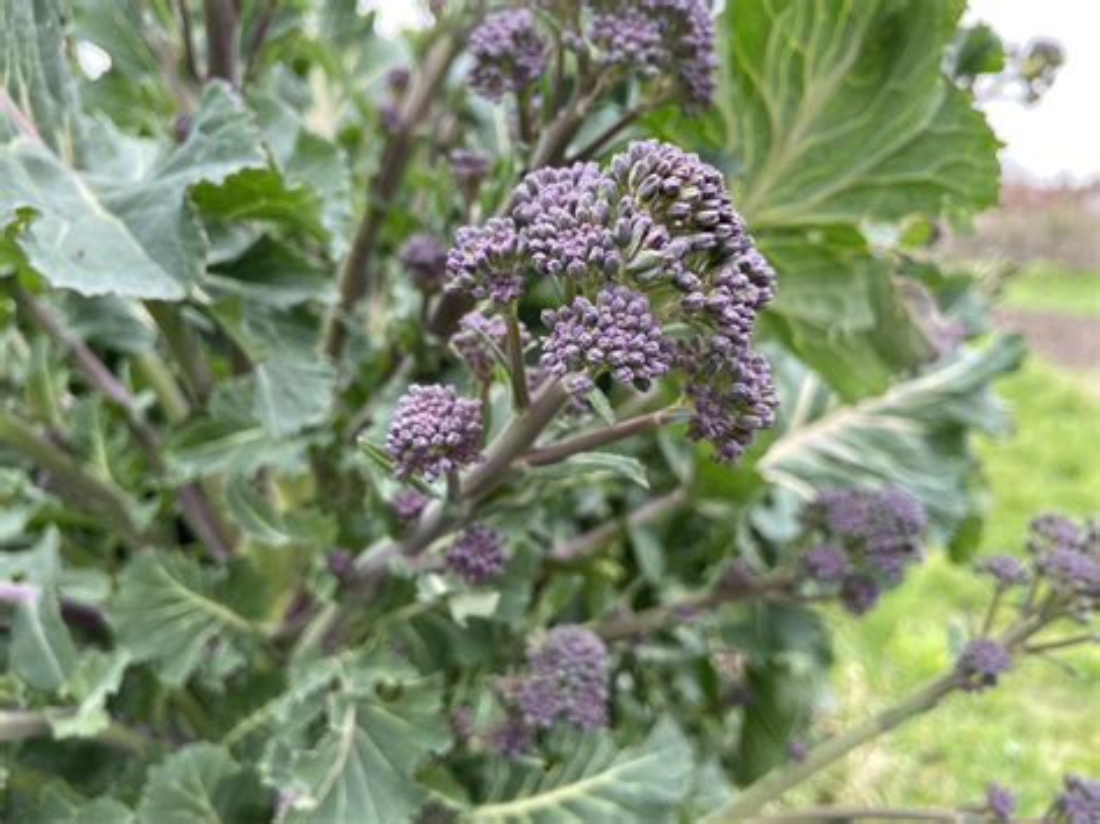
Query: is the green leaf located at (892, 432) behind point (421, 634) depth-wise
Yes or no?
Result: Yes
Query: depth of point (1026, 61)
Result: Roughly 62.5 centimeters
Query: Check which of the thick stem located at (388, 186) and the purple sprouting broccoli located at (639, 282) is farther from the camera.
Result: The thick stem
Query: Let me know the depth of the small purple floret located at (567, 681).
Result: Roughly 53.9 centimeters
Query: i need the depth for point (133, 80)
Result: Roughly 61.7 centimeters
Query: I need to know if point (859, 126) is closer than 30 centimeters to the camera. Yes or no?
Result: No
